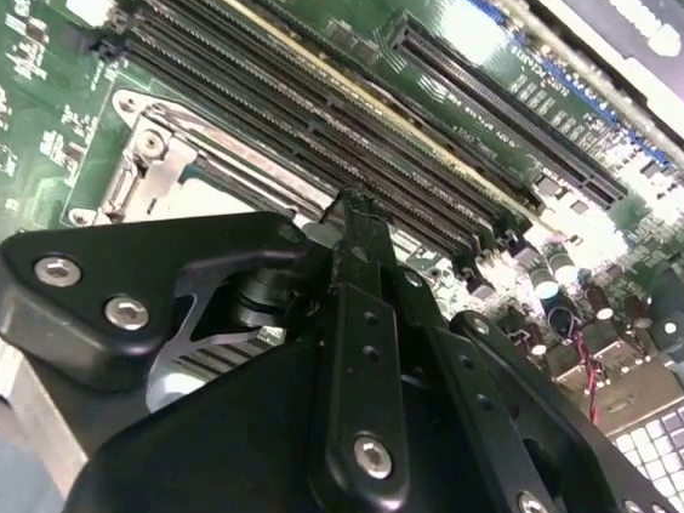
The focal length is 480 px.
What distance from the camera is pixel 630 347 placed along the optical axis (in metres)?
0.187

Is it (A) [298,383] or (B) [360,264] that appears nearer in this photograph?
(A) [298,383]

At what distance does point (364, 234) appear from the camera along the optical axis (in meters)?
0.131

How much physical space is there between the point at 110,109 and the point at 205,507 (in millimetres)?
141

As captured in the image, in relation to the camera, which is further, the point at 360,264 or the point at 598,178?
the point at 598,178

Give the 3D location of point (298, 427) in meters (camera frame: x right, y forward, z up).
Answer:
(-0.006, 0.070, -0.025)

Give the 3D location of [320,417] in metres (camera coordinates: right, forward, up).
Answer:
(-0.003, 0.069, -0.023)

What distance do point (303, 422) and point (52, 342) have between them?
0.037 meters

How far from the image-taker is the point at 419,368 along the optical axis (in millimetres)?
97

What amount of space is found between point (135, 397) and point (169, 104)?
0.110m

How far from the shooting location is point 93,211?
18.0cm

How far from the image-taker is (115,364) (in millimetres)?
65

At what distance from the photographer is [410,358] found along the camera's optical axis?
10.2 cm

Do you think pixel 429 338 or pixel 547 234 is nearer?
pixel 429 338

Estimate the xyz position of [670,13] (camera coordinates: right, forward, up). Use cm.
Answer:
(4.7, 6.9, 3.5)

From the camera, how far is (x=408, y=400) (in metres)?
0.088

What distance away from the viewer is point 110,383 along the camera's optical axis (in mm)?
67

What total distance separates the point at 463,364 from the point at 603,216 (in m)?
0.108

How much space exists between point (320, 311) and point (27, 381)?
0.053m

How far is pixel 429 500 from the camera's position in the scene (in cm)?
6.9

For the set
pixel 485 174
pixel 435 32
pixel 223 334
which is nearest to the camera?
pixel 223 334

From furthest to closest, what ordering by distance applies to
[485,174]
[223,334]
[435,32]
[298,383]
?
[485,174]
[435,32]
[223,334]
[298,383]
